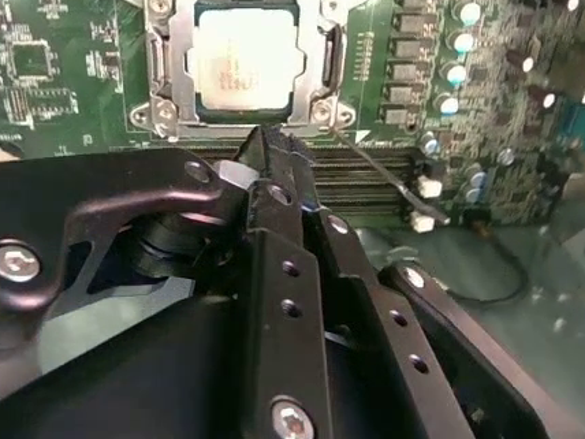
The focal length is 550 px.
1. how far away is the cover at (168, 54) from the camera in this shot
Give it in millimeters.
219 mm.
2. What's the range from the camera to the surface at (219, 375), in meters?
0.07 m.
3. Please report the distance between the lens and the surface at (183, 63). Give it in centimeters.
22 cm.
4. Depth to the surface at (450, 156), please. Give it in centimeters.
27 cm.
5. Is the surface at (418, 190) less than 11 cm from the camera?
No.
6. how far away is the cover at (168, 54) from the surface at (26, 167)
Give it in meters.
0.15 m.
